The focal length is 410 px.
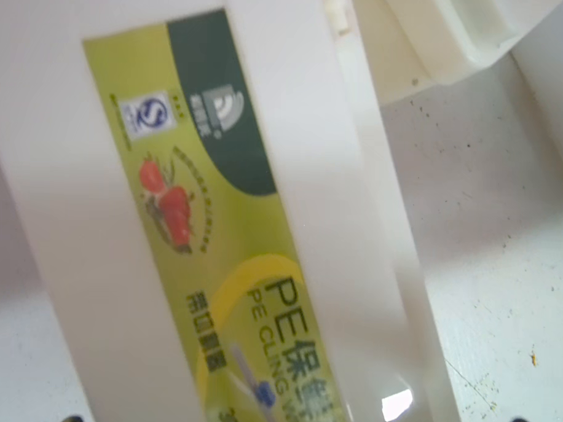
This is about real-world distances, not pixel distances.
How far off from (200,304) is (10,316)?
115 mm

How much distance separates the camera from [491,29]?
0.13 meters

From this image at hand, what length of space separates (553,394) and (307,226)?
0.24 m

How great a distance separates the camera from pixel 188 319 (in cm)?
8.6

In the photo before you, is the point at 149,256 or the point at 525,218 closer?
the point at 149,256

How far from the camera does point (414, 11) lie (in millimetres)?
141

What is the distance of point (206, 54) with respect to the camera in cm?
8.3

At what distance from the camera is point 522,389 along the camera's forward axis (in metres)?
0.23

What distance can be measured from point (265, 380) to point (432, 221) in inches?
6.07

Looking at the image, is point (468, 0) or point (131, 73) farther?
point (468, 0)

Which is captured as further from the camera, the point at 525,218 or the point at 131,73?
the point at 525,218

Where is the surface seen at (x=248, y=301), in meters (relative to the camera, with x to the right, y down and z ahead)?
(-0.007, 0.018, 0.089)

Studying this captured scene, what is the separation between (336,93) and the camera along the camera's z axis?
0.299 feet

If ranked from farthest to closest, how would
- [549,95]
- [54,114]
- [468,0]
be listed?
[549,95] > [468,0] > [54,114]

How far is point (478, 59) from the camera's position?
136 mm

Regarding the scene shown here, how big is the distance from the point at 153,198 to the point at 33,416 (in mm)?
131

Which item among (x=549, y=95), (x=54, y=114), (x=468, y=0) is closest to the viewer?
(x=54, y=114)

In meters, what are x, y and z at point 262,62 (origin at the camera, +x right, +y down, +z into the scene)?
(-0.004, -0.029, 0.086)

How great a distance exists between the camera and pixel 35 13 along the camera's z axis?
0.08 m

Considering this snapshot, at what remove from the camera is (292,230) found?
0.295 ft

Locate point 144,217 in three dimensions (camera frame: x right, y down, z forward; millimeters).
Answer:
(-27, 1, 83)

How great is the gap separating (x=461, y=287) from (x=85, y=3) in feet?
0.69

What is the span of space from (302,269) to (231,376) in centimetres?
2.6
